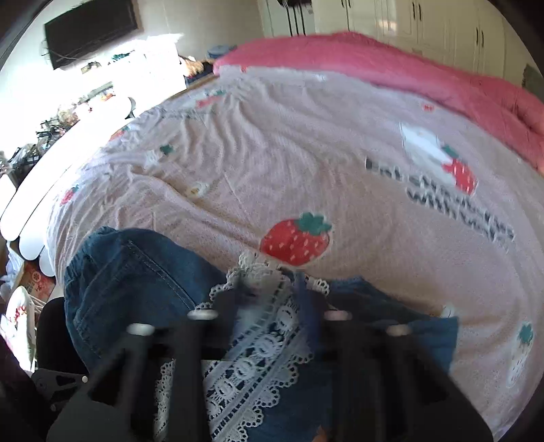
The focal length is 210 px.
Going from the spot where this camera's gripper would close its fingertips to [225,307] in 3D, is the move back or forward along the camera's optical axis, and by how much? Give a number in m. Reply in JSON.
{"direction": "back", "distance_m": 0.040}

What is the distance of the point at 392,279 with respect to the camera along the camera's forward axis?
6.00 inches

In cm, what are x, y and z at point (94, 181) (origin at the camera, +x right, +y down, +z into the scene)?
(-37.3, -9.1, 32.0)

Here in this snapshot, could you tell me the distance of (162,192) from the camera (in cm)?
26.2

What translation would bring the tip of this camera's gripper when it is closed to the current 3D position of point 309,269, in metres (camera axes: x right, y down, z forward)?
(0.032, 0.002, 0.045)

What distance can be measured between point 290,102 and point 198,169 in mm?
245

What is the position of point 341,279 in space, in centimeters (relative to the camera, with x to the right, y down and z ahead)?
(5.9, 4.6, 16.3)

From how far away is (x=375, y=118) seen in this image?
30.5cm

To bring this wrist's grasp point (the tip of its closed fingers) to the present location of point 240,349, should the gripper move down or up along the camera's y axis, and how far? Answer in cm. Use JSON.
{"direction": "down", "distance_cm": 2.7}

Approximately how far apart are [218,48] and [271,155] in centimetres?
236.1

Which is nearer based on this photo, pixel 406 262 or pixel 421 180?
pixel 406 262

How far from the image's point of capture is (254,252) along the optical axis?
188 mm

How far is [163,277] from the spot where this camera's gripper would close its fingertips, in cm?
9.1

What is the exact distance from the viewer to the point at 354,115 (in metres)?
0.319

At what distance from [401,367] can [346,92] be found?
1.655 feet

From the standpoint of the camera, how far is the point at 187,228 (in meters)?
0.218

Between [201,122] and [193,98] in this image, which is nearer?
[201,122]

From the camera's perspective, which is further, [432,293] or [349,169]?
[349,169]

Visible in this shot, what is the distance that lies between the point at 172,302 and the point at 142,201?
182mm

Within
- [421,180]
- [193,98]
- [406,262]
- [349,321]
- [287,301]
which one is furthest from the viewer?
[193,98]

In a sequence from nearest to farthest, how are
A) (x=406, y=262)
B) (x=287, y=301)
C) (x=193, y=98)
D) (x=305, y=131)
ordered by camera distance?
(x=287, y=301) → (x=406, y=262) → (x=305, y=131) → (x=193, y=98)

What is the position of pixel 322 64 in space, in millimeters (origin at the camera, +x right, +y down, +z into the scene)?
(158, -478, 475)

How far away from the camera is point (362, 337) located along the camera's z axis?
6.5cm

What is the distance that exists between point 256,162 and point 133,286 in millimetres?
212

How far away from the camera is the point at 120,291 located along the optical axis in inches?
5.15

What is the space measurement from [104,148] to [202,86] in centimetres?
43.0

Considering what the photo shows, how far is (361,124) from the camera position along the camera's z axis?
11.71 inches
